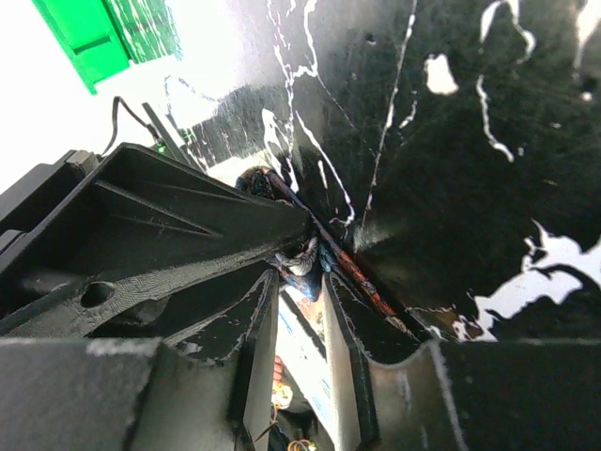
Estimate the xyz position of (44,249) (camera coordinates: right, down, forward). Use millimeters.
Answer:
(-80, 6, 112)

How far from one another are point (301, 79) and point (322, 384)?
38.9 centimetres

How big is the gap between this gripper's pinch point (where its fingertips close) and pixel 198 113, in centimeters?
15.9

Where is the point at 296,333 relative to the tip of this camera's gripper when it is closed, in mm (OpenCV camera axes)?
(-7, 91, 242)

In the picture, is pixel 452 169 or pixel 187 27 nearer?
pixel 452 169

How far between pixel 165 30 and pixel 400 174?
19.4 cm

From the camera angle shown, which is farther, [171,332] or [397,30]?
[171,332]

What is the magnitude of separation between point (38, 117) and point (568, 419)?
0.839 metres

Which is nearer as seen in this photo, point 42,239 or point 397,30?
point 397,30

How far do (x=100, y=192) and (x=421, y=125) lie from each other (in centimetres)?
11.4

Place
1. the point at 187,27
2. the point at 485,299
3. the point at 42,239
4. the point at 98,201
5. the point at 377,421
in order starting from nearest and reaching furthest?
the point at 377,421 < the point at 485,299 < the point at 42,239 < the point at 98,201 < the point at 187,27

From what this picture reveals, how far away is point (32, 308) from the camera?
0.325 ft

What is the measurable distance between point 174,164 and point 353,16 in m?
0.098

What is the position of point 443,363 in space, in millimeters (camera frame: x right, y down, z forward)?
(14, 13, 37)

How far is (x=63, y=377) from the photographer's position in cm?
3.2

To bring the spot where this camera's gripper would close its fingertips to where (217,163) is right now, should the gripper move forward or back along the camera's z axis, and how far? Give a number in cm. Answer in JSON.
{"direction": "forward", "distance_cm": 14.0}

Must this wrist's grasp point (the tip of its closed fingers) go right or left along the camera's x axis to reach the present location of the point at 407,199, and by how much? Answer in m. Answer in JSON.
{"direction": "right", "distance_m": 0.027}

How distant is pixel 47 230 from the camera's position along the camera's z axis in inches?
4.42

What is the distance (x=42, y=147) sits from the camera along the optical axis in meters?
0.705

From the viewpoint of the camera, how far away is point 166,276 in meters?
0.122

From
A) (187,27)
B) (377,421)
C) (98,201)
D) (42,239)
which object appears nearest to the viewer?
(377,421)

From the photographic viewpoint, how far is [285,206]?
0.153 meters

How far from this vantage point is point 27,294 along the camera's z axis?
10.7 cm

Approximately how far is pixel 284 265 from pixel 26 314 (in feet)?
0.283

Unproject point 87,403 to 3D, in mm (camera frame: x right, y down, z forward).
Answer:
(-18, 15, 31)

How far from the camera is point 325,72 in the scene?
0.298ft

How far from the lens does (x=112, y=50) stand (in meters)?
0.422
